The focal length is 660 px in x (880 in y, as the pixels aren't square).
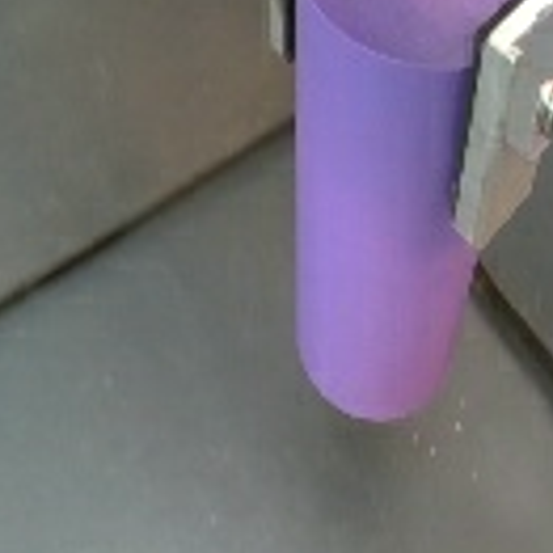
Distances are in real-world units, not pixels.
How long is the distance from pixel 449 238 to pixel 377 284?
0.019 meters

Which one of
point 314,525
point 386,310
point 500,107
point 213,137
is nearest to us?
point 500,107

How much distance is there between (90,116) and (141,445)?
102 mm

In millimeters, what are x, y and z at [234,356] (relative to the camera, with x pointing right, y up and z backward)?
(-16, -24, -267)

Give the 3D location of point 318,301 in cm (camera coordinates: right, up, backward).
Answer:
(1.1, -0.5, -17.6)

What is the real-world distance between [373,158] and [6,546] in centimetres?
17.6

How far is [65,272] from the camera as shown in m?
0.286

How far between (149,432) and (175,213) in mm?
78

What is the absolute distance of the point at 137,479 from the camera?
0.247 m

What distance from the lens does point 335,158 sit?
14.1 cm

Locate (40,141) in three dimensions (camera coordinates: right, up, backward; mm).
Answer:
(-93, 40, -270)

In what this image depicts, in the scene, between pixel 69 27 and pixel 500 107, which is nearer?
pixel 500 107

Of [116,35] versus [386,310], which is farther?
[116,35]

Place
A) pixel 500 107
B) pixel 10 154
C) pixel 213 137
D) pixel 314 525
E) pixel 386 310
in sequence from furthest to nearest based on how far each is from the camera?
1. pixel 213 137
2. pixel 10 154
3. pixel 314 525
4. pixel 386 310
5. pixel 500 107

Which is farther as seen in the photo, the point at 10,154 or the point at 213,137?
the point at 213,137

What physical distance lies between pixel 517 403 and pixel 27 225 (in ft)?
0.658

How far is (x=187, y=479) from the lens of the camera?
246 mm

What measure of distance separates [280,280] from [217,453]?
62 mm

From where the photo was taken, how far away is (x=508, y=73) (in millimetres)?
109

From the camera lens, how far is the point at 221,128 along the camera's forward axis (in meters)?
0.298

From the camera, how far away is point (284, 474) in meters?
0.245

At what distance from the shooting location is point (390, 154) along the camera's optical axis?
13.1cm

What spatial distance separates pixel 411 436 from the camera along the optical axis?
25.0 centimetres
